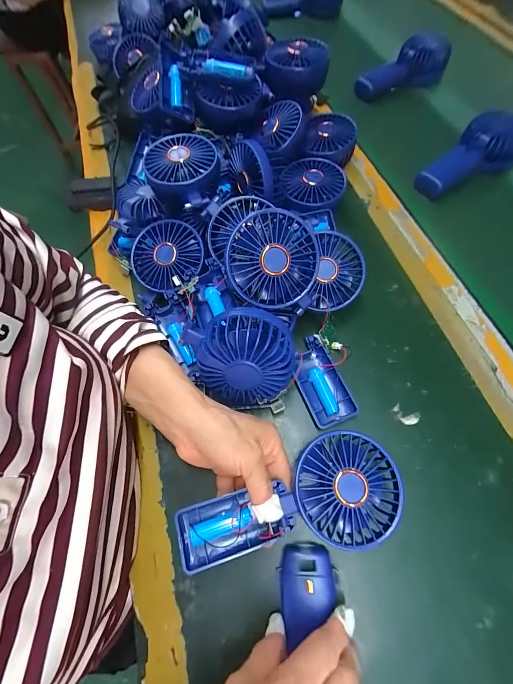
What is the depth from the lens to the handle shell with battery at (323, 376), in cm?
30.4
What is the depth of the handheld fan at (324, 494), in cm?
24.4
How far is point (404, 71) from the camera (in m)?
0.490
